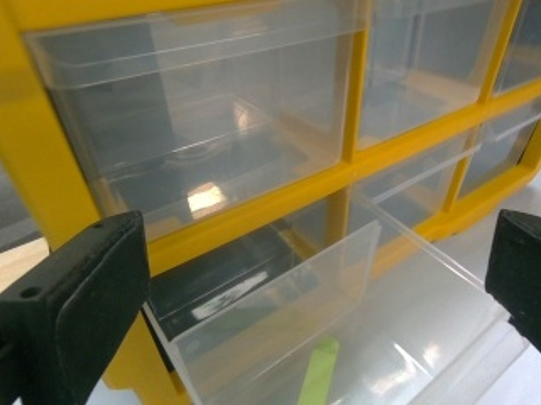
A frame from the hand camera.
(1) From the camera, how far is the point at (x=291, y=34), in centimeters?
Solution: ~12.8 centimeters
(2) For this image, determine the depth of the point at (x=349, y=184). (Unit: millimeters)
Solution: ~194 millimeters
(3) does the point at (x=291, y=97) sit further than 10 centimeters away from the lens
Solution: Yes
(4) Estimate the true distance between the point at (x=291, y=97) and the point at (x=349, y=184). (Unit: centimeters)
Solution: ~6.5 centimeters
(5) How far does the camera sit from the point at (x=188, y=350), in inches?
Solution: ~5.7 inches
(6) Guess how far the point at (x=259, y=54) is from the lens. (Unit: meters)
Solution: ~0.132 meters
